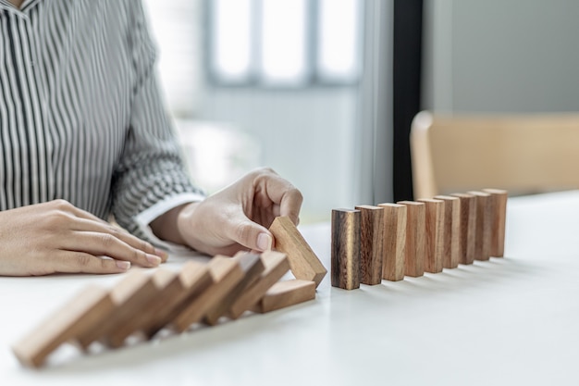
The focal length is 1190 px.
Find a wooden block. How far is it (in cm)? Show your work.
Position in the image: (64, 325)
Edge pixels: (18, 359), (108, 292)
Size in the image = sqrt((108 - 18)^2 + (359 - 292)^2) = 112 px
Actual size ≈ 7.0 cm
Distance from the camera = focal length * actual size / size in the image = 1190 * 7.0 / 112 = 74.4 cm
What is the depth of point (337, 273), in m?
0.987
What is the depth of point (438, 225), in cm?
104.1
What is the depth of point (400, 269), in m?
1.015
